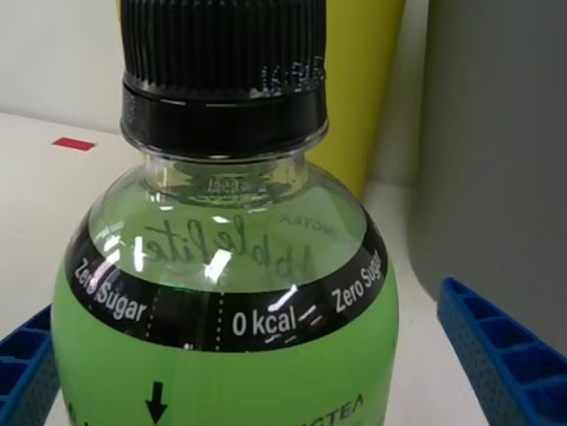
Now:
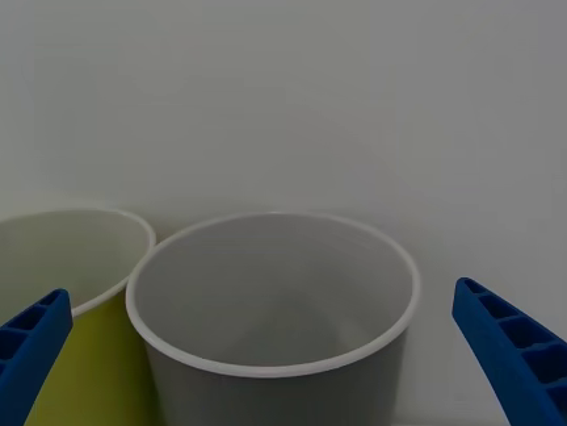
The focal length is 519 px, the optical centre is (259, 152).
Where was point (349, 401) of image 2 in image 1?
out of view
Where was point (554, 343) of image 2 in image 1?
on the gripper
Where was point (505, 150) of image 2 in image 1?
out of view
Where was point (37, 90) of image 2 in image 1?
out of view
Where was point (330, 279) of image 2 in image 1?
out of view
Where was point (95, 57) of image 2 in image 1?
out of view
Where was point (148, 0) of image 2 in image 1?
out of view
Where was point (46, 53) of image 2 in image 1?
out of view
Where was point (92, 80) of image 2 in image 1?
out of view
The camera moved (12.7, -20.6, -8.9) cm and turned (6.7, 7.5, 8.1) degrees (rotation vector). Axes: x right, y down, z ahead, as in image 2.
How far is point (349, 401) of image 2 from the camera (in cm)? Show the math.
In image 1: out of view, so can't triangulate
Depth by eye ≈ 30.6 cm
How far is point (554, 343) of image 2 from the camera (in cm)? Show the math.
In image 1: it moves with the camera, so can't triangulate
Depth by eye ≈ 10.8 cm
